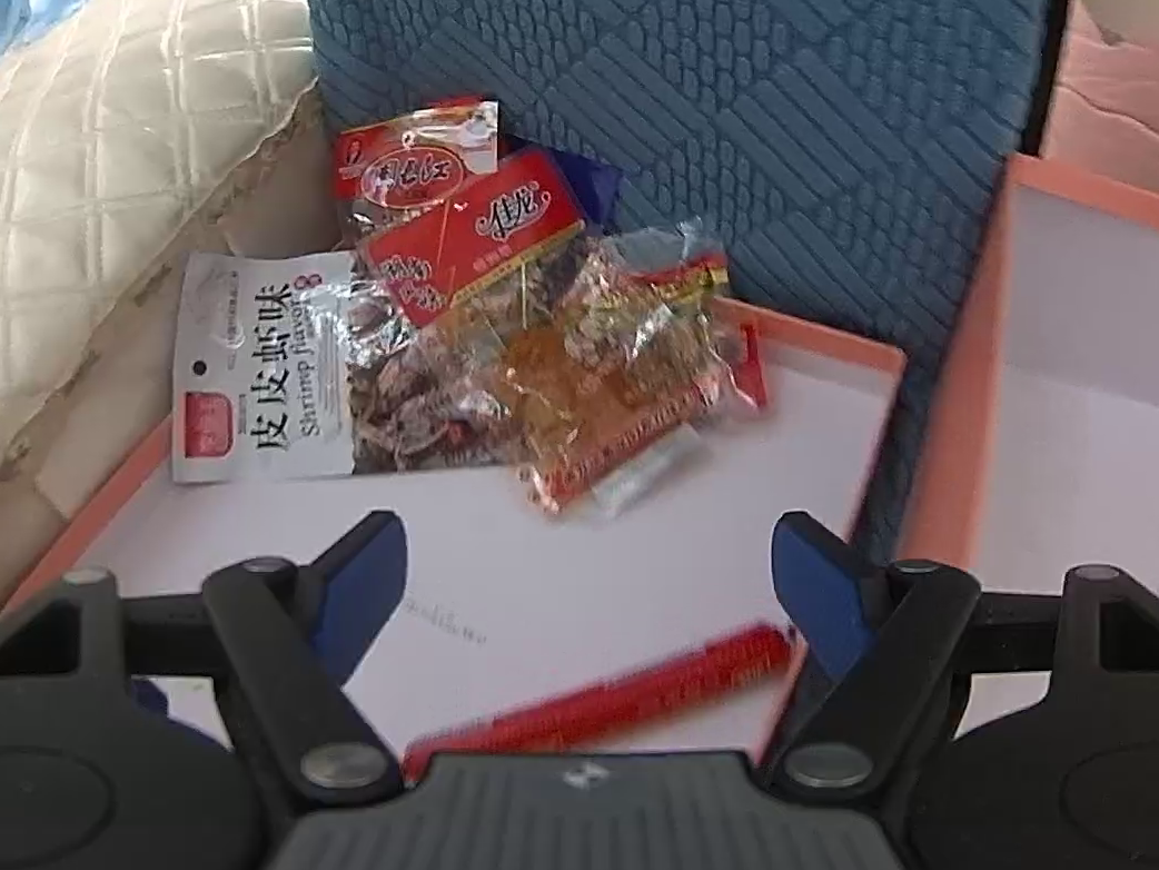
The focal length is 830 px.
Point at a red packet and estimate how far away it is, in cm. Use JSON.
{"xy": [517, 211], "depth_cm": 37.4}
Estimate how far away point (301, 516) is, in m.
0.33
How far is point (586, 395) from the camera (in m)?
0.34
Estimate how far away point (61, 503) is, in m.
0.32
